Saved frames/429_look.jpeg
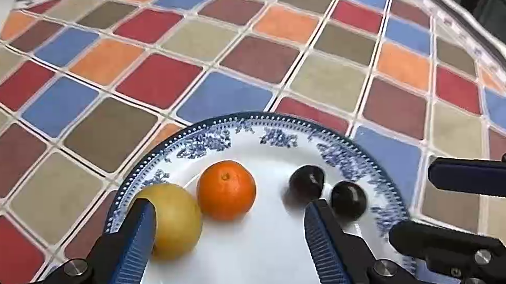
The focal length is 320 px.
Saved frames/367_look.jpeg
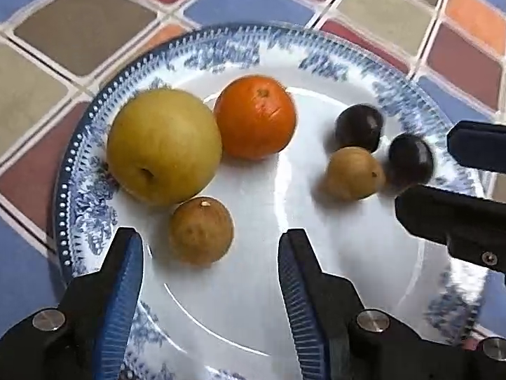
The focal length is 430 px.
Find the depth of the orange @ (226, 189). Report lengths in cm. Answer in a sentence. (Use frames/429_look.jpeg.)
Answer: That's 20.5 cm.
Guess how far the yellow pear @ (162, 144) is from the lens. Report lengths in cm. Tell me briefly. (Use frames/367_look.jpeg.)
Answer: Somewhere near 16.4 cm.
